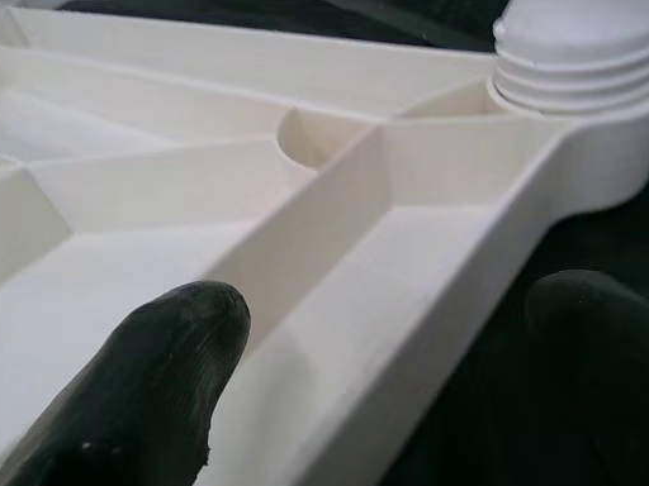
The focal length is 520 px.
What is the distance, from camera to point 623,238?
6.75 inches

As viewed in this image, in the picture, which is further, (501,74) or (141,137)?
(141,137)

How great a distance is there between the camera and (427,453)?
0.130m

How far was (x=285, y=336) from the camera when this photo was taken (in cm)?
15.7

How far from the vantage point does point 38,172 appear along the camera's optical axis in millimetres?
217

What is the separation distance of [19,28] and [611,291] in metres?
0.488

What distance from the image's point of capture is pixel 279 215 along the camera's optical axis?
0.162 metres

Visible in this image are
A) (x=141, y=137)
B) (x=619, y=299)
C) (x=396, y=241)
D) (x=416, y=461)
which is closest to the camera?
(x=619, y=299)

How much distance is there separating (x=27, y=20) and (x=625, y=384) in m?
0.484

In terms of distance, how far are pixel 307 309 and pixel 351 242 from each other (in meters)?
0.029

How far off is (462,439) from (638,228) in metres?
0.102

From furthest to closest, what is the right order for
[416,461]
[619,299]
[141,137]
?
[141,137], [416,461], [619,299]

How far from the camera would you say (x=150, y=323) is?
0.245 ft

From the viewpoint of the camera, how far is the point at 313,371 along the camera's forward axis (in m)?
0.143

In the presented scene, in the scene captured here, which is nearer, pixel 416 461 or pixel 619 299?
pixel 619 299

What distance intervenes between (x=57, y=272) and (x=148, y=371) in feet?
0.557

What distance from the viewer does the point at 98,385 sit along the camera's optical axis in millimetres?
64

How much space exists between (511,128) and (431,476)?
11.1cm

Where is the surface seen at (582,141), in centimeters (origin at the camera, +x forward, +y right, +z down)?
(16.1, 8.3, -3.3)

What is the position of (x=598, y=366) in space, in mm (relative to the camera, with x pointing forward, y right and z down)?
(78, 43, 19)

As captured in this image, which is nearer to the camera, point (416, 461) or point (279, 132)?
point (416, 461)

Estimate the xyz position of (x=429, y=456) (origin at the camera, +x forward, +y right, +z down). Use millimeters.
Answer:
(129, 27, 55)

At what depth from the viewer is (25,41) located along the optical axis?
1.388ft
